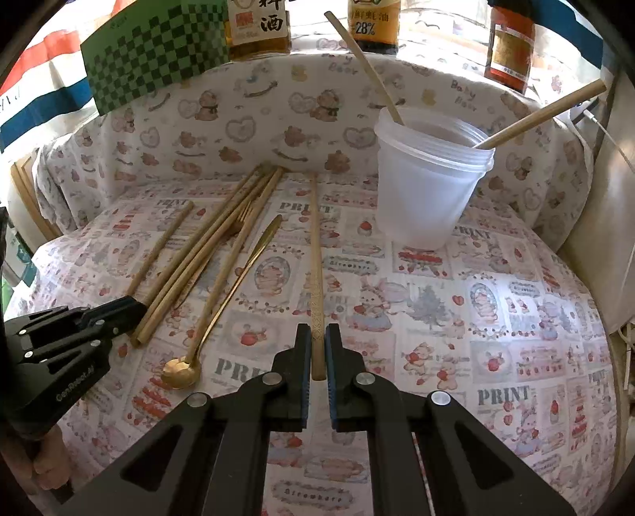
Q1. please estimate depth for the spot at [322, 211]
A1. Approx. 23.6 cm

Q2. What distance separates the cup at [429, 190] from the worktop at [516, 317]?
A2. Approx. 13.3 cm

Q3. Work out how far the worktop at [516, 317] is from the camera's viewpoint.
A3. Approx. 15.4 cm

Q4. What's the distance to the cup at [429, 190] from the camera position?
A4. Approx. 15.2 cm

Q5. Estimate depth: the spot at [208, 258].
A5. Approx. 19.8 cm

